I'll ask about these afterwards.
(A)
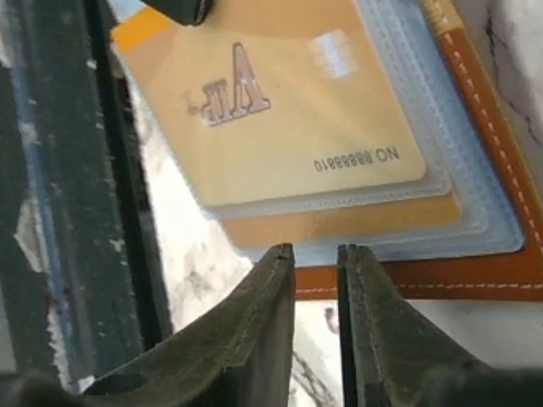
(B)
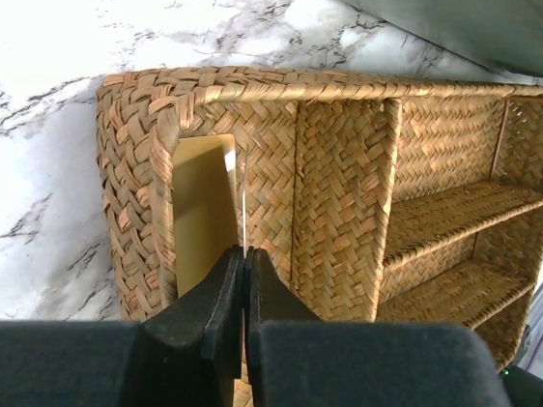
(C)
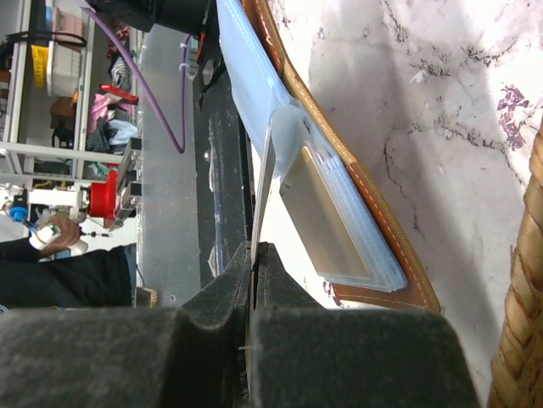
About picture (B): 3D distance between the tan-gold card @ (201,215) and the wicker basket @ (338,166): 6.5 centimetres
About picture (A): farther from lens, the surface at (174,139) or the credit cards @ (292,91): the surface at (174,139)
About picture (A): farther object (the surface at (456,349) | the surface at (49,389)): the surface at (456,349)
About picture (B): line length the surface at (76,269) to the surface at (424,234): 17.9 centimetres
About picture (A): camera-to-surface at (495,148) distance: 11.6 centimetres
